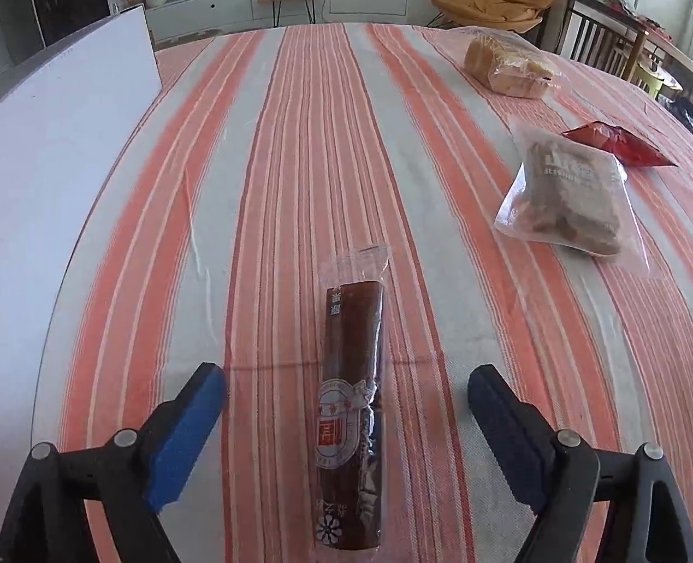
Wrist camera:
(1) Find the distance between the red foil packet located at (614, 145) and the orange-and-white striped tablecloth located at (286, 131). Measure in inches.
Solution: 10.6 in or so.
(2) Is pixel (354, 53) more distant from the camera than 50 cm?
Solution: no
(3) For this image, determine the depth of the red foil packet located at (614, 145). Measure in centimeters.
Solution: Roughly 20.0 cm.
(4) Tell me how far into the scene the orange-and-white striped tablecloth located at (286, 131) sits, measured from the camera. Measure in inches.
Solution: 8.1 in or so.
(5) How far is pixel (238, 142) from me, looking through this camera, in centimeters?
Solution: 19.8 cm from the camera.
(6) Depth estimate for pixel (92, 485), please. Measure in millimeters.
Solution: 50 mm.
